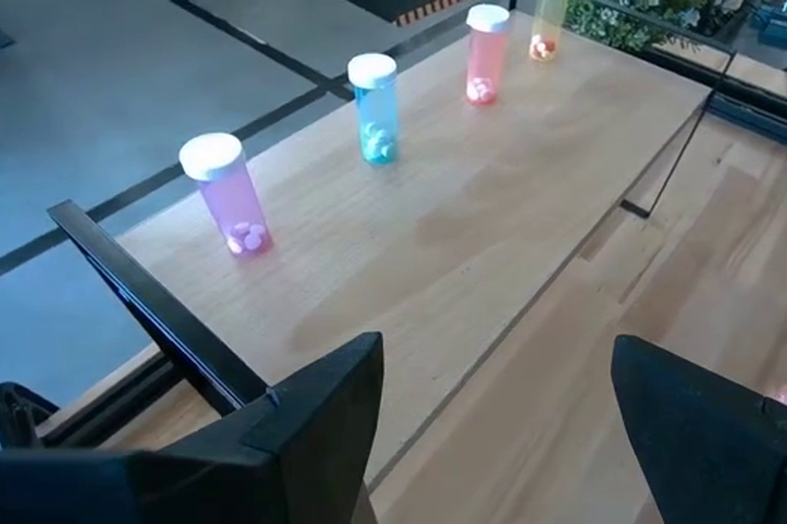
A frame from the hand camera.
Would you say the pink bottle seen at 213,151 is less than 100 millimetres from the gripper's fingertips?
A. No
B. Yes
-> A.
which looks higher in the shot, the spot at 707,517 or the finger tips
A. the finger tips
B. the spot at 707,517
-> A.
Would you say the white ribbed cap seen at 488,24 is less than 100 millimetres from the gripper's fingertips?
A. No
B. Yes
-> A.
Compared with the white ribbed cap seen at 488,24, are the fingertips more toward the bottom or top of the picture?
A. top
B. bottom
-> B.
